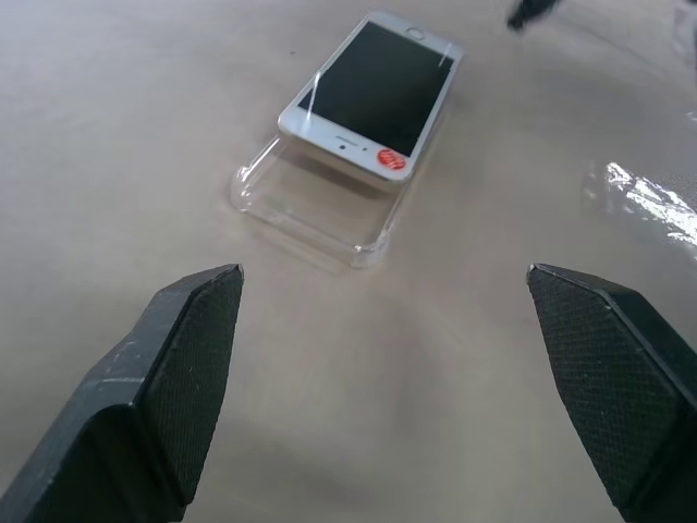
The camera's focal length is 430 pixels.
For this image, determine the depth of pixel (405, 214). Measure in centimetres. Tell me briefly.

Somewhere near 18.1 cm.

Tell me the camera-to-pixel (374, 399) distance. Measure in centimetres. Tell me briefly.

It's roughly 13.3 cm from the lens.

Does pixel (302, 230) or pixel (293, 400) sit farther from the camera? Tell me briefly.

Pixel (302, 230) is deeper.

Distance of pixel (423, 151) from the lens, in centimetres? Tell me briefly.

Depth: 20.4 cm.

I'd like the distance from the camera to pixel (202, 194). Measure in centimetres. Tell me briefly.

16.3 cm, roughly.

